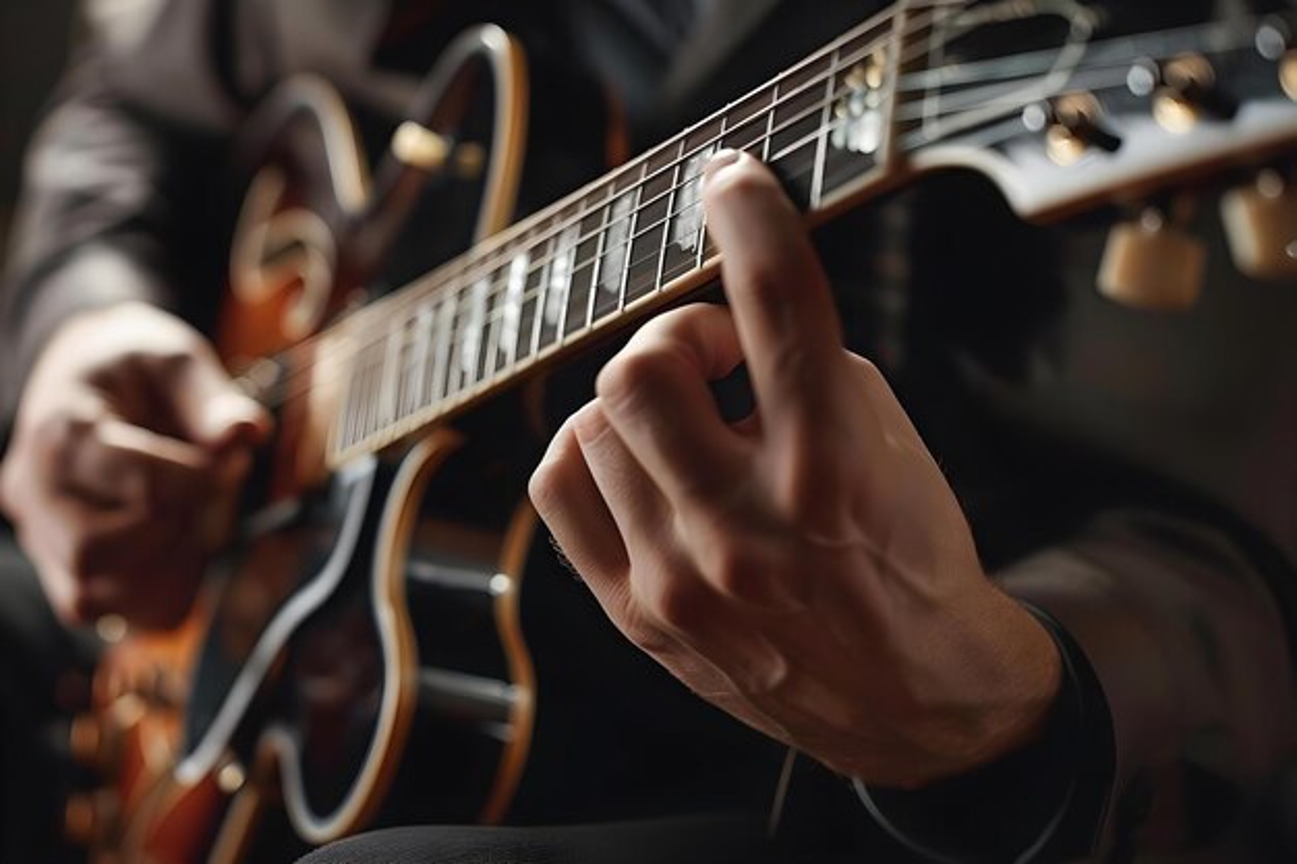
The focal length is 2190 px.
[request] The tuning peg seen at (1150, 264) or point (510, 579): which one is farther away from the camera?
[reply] point (510, 579)
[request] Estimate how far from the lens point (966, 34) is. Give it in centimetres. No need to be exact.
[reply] 42 cm
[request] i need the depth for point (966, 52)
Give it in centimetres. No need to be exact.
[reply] 42 cm
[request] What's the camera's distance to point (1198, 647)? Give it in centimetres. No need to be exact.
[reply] 45 cm
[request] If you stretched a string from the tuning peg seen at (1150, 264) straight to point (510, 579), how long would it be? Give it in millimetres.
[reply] 211 mm
